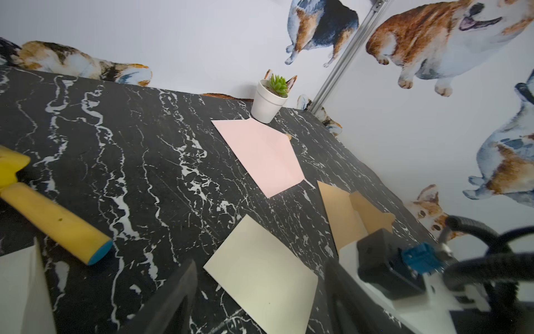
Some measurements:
How far are the tips of the gripper jaws from the pink envelope in mm? -> 344 mm.
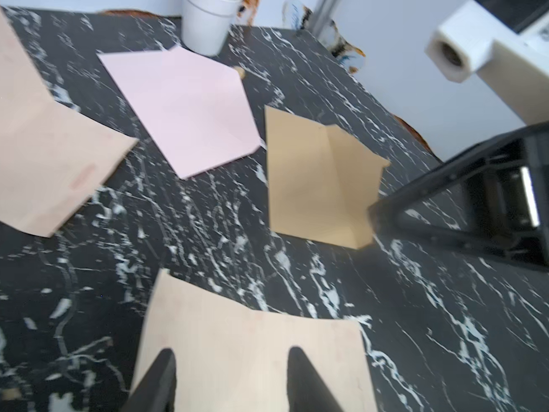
How far are the tips of the gripper jaws from the sheet located at (184,91) in mm? -> 363 mm.
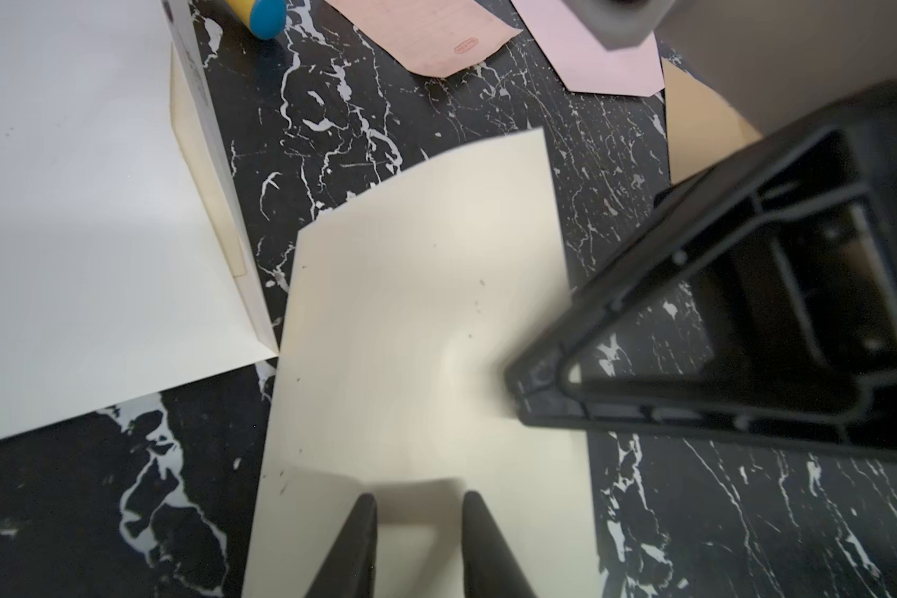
How far are the tips of the gripper jaws from the white sheet located at (430,279) in mm? -> 61 mm.
